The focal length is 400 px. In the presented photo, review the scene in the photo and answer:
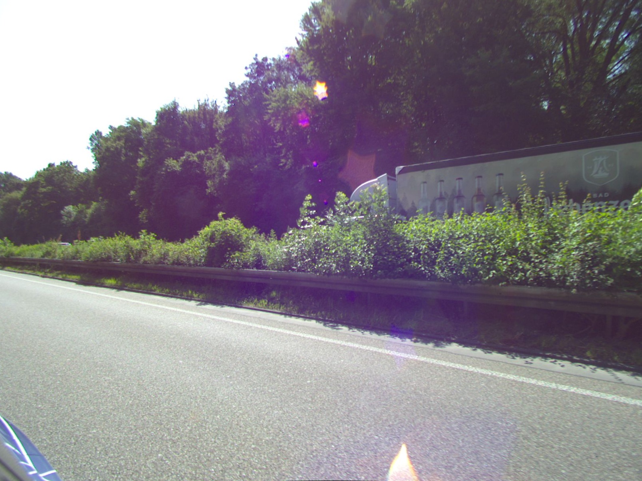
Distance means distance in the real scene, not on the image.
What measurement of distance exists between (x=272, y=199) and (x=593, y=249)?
32120mm

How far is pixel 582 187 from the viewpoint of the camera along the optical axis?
11328mm

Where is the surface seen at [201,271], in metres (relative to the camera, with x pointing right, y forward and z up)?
(-3.43, 11.58, -0.87)

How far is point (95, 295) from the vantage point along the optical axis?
12.1m

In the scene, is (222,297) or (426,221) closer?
(426,221)

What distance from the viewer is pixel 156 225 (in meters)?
51.9

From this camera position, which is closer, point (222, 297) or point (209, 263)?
point (222, 297)

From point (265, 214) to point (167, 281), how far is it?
76.0ft

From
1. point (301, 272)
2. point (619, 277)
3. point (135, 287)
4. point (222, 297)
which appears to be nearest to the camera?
point (619, 277)

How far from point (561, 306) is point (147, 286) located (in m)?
11.6

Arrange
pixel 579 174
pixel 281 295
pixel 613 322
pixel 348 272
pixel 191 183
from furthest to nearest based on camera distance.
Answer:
1. pixel 191 183
2. pixel 579 174
3. pixel 281 295
4. pixel 348 272
5. pixel 613 322

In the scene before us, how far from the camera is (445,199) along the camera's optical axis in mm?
14258

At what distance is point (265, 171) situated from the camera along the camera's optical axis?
109ft

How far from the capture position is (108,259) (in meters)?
16.0

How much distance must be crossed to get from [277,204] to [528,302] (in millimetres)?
31165

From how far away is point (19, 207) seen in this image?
262 feet

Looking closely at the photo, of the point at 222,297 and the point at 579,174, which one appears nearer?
the point at 222,297

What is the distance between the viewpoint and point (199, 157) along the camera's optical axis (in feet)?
147

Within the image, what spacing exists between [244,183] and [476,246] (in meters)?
30.5

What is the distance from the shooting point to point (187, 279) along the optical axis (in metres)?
13.5

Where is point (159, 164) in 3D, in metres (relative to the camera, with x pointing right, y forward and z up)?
(-19.08, 48.08, 8.72)

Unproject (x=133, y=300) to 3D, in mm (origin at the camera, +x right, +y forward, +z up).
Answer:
(-5065, 10982, -1563)

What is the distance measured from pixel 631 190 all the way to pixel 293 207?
27277 millimetres
